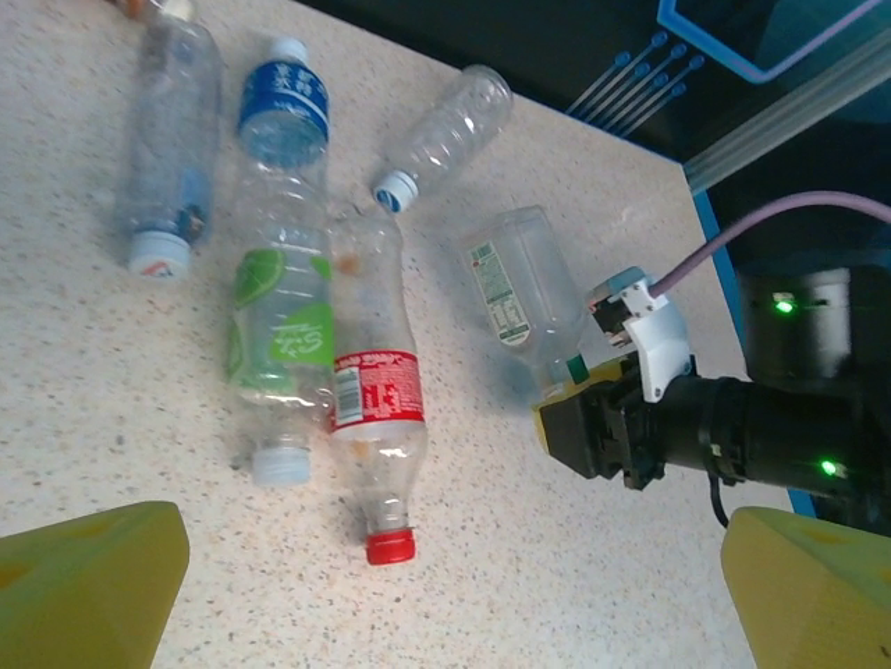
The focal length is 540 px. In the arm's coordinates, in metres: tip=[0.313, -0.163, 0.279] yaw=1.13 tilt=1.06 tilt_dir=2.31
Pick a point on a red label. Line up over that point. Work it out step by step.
Red label: at (376, 382)
Spot straight below the gripper: (180, 580)
Offset right in the image ≈ 0.080 m
Offset up in the image ≈ 0.113 m
Image right, in the arm's axes = (cos(yaw), sin(yaw)) = (cos(1.13), sin(1.13)) = (0.427, 0.904)
Image up, in the arm's axes = (-sin(yaw), cos(yaw)) = (-0.904, 0.427)
Move = offset right × image right + offset up × image up = 0.080 × (0.427, 0.904) + 0.113 × (-0.904, 0.427) = (-0.068, 0.121) m
New position = tip + move = (0.313, -0.163) + (-0.068, 0.121) = (0.245, -0.042) m
Distance to move = √((-0.068)² + 0.121²) = 0.139 m
Lined up before moving (within 0.02 m)? 0.139 ≥ 0.02, so no
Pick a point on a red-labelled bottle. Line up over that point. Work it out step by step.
Red-labelled bottle: at (379, 431)
Spot straight below the gripper: (180, 580)
Offset right in the image ≈ 0.086 m
Offset up in the image ≈ 0.084 m
Image right, in the arm's axes = (cos(yaw), sin(yaw)) = (cos(1.13), sin(1.13)) = (0.427, 0.904)
Image up, in the arm's axes = (-sin(yaw), cos(yaw)) = (-0.904, 0.427)
Move = offset right × image right + offset up × image up = 0.086 × (0.427, 0.904) + 0.084 × (-0.904, 0.427) = (-0.039, 0.114) m
New position = tip + move = (0.313, -0.163) + (-0.039, 0.114) = (0.274, -0.049) m
Distance to move = √((-0.039)² + 0.114²) = 0.120 m
Lined up before moving (within 0.02 m)? 0.120 ≥ 0.02, so no
